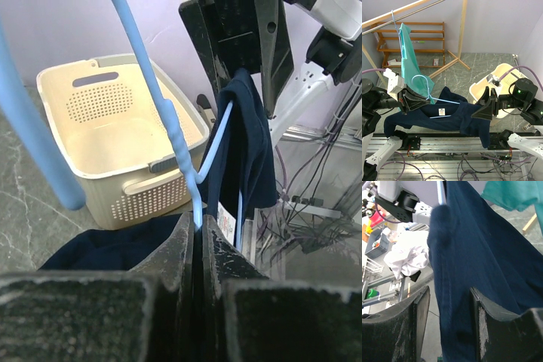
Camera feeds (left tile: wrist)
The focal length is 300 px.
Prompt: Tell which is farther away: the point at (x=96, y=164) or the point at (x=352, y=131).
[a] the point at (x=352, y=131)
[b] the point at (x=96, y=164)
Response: a

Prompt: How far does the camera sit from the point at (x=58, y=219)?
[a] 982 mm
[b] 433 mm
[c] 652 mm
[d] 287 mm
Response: c

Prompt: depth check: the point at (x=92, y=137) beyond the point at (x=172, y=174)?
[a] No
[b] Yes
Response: b

